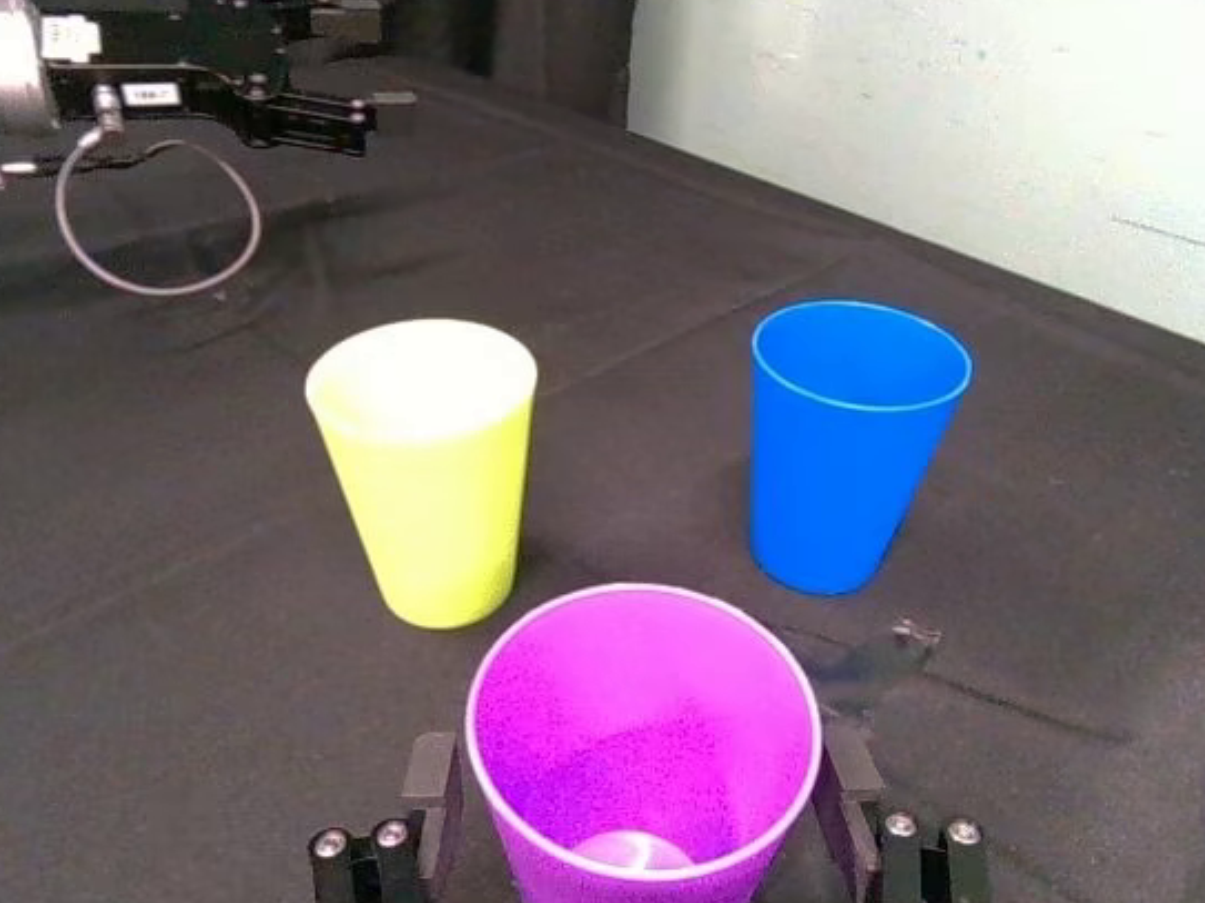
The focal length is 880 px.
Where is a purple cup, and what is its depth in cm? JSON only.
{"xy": [644, 737], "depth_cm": 20.7}
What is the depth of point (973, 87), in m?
0.721
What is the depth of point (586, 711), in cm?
20.1
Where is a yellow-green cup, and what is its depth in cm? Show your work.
Pixel: (422, 404)
Opposite edges: (421, 320), (421, 626)
Size in the image = 626 − 320 = 306 px
True size ≈ 9.6 cm
Depth = focal length × true size ÷ size in the image = 880 × 9.6 ÷ 306 = 27.6 cm
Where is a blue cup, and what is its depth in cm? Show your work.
Pixel: (862, 382)
Opposite edges: (859, 587), (862, 303)
Size in the image = √((862 − 859)² + (587 − 303)²) = 284 px
True size ≈ 9.4 cm
Depth = focal length × true size ÷ size in the image = 880 × 9.4 ÷ 284 = 29.1 cm
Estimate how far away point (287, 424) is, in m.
0.370
